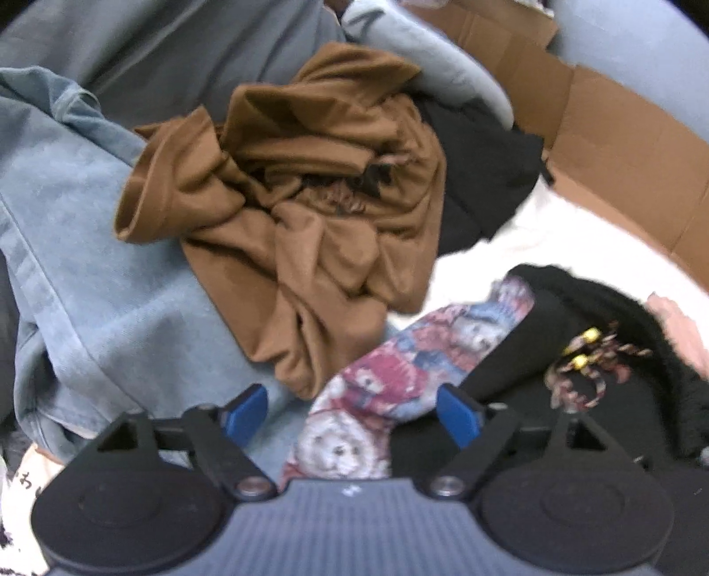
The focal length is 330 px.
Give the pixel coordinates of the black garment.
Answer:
(621,398)

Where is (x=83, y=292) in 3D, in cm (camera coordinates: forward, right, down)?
(14.8, -16.4, -1.0)

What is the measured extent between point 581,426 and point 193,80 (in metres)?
0.30

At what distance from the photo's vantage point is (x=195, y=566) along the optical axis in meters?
0.04

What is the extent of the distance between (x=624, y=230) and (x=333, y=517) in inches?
25.79

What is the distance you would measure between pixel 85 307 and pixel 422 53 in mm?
400

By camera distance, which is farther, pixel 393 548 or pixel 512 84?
pixel 512 84

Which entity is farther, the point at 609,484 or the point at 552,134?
the point at 552,134

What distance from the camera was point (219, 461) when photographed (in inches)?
2.61

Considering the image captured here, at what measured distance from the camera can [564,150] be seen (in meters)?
0.48

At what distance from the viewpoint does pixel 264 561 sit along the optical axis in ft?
0.13

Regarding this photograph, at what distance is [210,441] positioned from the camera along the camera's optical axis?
7.4cm

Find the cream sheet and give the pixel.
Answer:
(545, 234)

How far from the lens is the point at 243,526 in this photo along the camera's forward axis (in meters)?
0.05

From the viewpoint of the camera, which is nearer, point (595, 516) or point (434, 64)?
point (595, 516)

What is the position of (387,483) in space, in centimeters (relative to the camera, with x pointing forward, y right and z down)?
(6.0, 0.7, 3.6)

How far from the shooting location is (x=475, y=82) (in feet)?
0.98

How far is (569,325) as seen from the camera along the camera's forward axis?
0.685ft

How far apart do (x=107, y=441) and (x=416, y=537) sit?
85 mm
